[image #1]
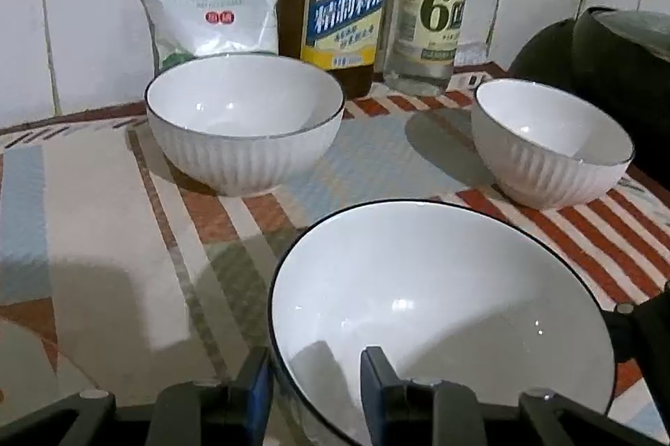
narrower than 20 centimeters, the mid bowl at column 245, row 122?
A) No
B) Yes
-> B
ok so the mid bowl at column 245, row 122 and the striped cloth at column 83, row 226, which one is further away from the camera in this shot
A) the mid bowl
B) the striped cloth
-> A
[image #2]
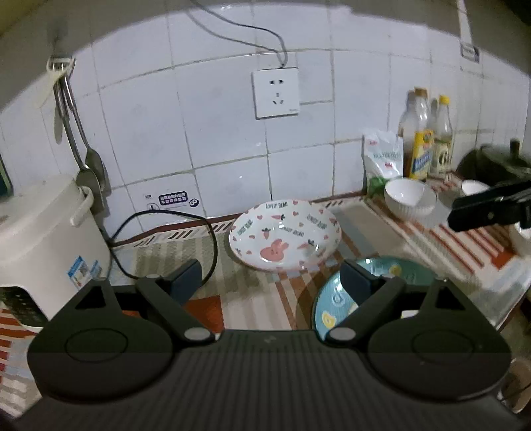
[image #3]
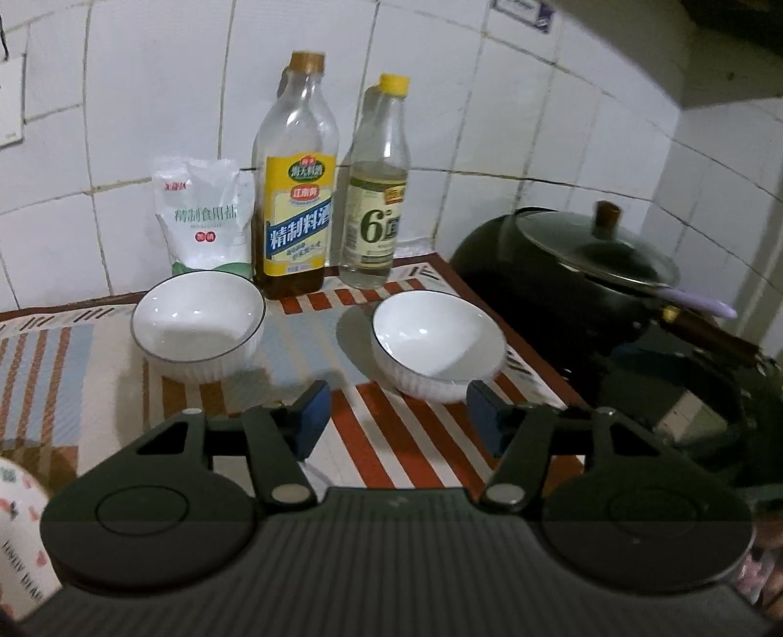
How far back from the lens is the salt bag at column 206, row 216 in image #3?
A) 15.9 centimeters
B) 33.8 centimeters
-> B
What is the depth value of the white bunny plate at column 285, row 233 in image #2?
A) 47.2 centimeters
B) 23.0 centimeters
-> A
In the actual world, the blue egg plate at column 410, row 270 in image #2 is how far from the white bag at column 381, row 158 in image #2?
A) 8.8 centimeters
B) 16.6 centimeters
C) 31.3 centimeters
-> C
